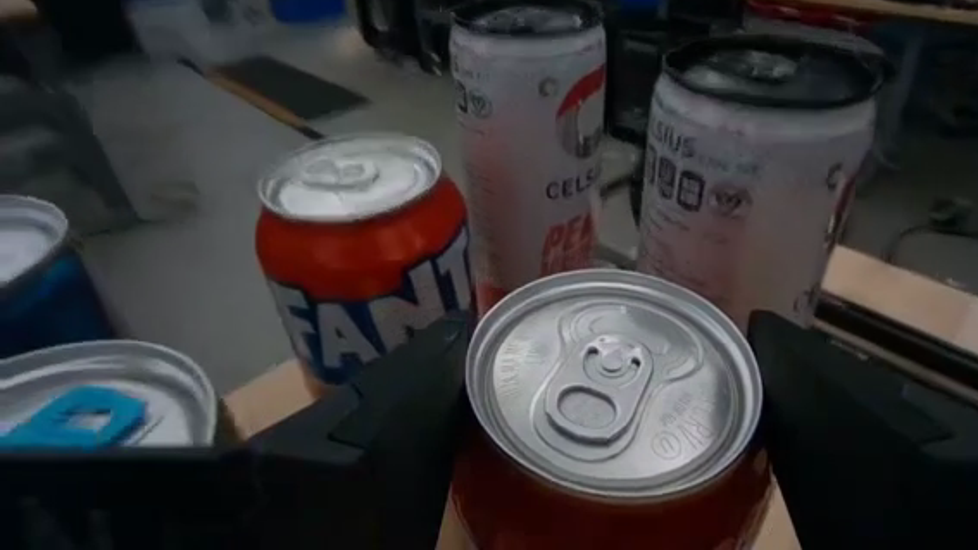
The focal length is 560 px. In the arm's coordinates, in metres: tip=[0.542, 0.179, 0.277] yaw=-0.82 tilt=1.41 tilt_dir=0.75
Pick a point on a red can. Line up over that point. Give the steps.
Red can: at (613, 404)
Where the gripper would land: (607, 341)
Error right in the picture ≈ 0.000 m
Error up in the picture ≈ -0.019 m
Picture right, in the arm's axes = (cos(yaw), sin(yaw)) = (cos(-0.82), sin(-0.82)) = (0.682, -0.731)
Picture up, in the arm's axes = (-sin(yaw), cos(yaw)) = (0.731, 0.682)
Move = error right * picture right + error up * picture up = 0.000 * (0.682, -0.731) + (-0.019) * (0.731, 0.682) = (-0.014, -0.013) m
Target = tip + move = (0.542, 0.179) + (-0.014, -0.013) = (0.528, 0.166) m
Distance to move = sqrt((-0.014)^2 + (-0.013)^2) = 0.019 m
Already lined up (within 0.02 m)? 0.019 < 0.02, so yes
